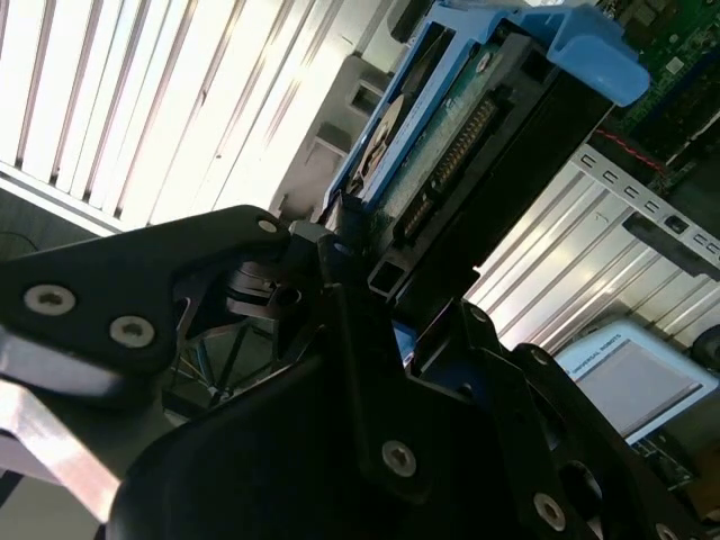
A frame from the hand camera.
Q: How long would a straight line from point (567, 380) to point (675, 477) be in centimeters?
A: 243.5 centimetres
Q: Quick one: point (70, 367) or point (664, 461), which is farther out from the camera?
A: Point (664, 461)
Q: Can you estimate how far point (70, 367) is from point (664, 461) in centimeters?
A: 242.9 centimetres
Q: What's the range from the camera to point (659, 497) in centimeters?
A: 9.1 centimetres
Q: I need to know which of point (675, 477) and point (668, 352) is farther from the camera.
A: Point (675, 477)
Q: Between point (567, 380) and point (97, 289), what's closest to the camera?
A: Point (97, 289)
